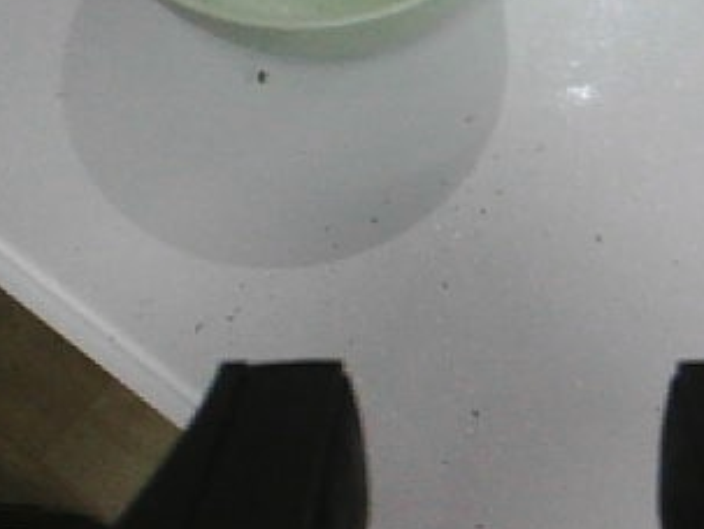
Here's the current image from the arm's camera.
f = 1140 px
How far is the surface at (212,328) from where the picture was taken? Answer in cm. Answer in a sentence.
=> The surface at (212,328) appears at a camera distance of 33.0 cm.
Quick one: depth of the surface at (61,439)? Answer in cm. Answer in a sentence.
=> In this image, the depth of the surface at (61,439) is roughly 113.7 cm.
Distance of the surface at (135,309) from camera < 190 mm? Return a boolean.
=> False
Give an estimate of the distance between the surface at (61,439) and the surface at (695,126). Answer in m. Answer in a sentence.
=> The distance from the surface at (61,439) to the surface at (695,126) is 0.905 m.
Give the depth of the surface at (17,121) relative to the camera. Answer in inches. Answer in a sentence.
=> From the viewpoint of this photo, the surface at (17,121) is 13.9 in away.
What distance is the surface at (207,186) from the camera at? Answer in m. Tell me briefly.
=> The depth of the surface at (207,186) is 0.342 m.
